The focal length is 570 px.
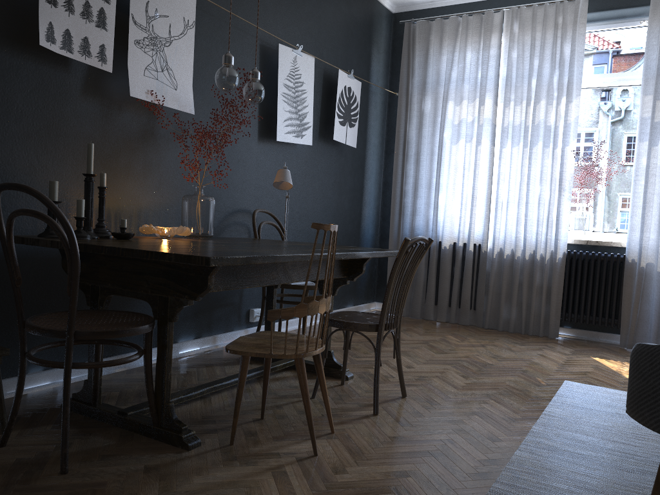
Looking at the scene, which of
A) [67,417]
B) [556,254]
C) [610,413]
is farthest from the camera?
[556,254]

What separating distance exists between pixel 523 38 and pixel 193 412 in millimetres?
4116

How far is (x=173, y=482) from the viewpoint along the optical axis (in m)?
1.82

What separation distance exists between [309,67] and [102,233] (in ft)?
7.64

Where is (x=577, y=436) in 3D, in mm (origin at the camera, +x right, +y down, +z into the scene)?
(1061, 770, 2453)

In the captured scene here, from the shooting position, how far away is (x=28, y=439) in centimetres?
208

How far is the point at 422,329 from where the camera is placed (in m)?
4.82

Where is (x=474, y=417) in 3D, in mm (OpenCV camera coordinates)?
(666, 740, 2630)

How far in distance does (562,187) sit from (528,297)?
0.96 m

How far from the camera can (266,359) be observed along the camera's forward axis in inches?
93.8

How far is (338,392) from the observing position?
2884 millimetres

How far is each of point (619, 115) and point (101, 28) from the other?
163 inches

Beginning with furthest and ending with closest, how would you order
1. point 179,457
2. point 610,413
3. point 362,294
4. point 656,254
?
point 362,294 > point 656,254 > point 610,413 > point 179,457

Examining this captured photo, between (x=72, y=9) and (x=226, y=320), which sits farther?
(x=226, y=320)

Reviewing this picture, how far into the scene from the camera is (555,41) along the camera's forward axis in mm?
4685

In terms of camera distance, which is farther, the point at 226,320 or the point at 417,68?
the point at 417,68

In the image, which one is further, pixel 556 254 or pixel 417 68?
pixel 417 68

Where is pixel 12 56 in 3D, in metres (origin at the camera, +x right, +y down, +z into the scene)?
(-1.36, -0.86, 2.45)

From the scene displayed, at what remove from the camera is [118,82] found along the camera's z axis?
2925 millimetres

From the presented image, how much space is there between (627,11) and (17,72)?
4536 millimetres

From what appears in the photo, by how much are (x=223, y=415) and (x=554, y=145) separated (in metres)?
3.58

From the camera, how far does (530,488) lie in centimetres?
192

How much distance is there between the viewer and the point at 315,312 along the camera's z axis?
2093 millimetres
